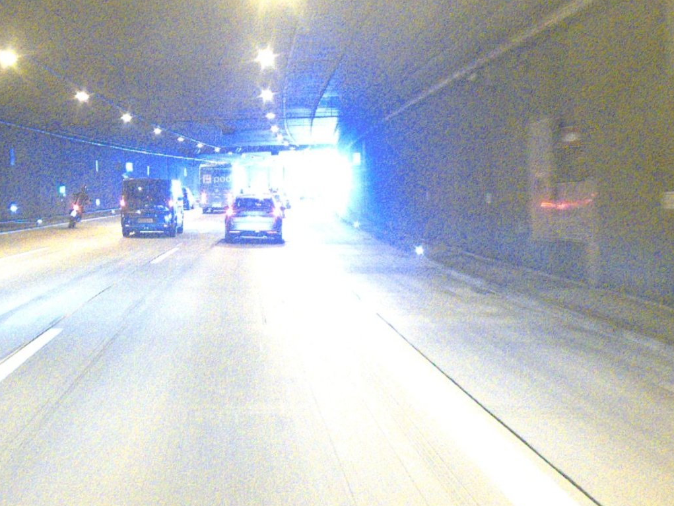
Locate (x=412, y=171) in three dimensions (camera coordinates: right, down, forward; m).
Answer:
(2.46, -2.54, 34.98)

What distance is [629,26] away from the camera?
1457 centimetres

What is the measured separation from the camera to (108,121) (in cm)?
5291

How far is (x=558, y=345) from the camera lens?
11.3 meters

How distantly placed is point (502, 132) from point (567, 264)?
4633 mm

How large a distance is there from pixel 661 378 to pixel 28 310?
794 cm

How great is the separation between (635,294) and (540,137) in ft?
16.1

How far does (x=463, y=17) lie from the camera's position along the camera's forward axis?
24036 mm

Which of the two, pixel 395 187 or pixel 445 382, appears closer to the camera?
pixel 445 382

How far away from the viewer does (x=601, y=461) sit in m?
6.48

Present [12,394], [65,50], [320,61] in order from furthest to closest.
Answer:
[320,61] → [65,50] → [12,394]

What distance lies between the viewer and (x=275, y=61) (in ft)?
101

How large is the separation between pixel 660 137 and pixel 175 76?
73.7 ft

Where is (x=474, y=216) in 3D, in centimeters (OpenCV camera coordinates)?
(317, -81, 2492)

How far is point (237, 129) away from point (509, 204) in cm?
4470

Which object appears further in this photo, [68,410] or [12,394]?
[12,394]

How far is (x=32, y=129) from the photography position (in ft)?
161

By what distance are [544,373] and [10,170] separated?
39879 millimetres

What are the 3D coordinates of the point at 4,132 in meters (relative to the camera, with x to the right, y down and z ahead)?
(-14.34, -4.93, 44.86)

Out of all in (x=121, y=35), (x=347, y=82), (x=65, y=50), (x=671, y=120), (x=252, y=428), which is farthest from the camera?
(x=347, y=82)

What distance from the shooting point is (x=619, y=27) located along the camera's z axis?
1501cm

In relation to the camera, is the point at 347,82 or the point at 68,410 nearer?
the point at 68,410

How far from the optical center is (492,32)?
2034cm
